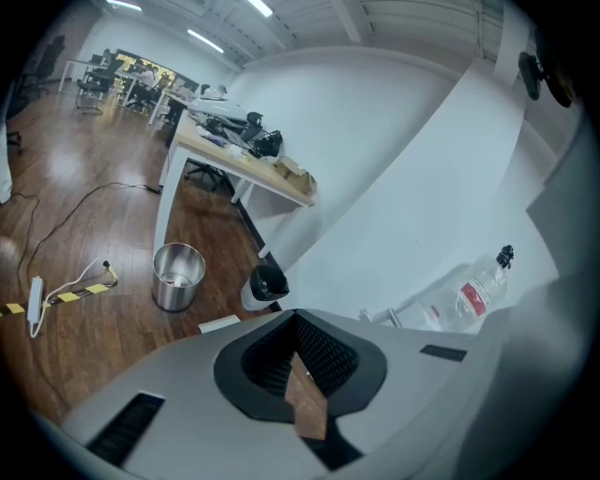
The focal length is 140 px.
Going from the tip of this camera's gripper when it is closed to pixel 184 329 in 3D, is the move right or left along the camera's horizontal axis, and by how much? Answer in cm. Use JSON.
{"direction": "left", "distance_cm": 58.5}

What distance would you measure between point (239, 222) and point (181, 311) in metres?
1.126

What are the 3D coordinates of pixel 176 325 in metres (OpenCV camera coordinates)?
(-0.610, 0.461, 0.520)

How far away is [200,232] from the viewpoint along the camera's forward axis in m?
1.068

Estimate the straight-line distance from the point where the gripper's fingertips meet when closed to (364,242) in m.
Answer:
0.698

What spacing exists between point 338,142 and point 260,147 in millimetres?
658

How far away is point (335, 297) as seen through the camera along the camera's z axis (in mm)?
771

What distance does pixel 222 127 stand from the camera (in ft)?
2.378

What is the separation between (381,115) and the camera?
2.766ft

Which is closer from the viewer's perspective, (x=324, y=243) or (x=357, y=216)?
(x=357, y=216)

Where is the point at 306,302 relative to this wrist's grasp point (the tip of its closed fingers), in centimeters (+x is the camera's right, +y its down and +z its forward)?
(5.7, 38.0, 76.0)

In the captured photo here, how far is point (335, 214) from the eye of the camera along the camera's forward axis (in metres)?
1.057

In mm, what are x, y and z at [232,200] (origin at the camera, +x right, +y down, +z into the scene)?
(-847, -474, 1749)

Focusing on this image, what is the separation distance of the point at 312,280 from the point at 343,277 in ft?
0.650

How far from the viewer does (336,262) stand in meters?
0.787

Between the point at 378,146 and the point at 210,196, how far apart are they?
1.776 m

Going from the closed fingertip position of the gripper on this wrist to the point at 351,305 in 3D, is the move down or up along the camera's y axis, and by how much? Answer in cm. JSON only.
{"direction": "down", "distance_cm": 33.5}

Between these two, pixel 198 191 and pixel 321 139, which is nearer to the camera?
pixel 321 139

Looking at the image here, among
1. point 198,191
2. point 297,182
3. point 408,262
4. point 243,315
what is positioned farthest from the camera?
point 198,191

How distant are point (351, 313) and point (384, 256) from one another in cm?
36.9

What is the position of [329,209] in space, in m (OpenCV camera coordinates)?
(0.262, -0.209, 1.085)

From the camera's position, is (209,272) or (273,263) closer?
(209,272)

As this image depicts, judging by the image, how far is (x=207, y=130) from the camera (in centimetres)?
62.6

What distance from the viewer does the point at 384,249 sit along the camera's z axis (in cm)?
64.9

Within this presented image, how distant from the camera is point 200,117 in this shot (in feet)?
2.045

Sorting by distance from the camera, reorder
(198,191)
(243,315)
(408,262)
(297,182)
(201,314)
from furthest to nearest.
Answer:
1. (198,191)
2. (297,182)
3. (243,315)
4. (201,314)
5. (408,262)

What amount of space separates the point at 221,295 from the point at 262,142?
45.48 inches
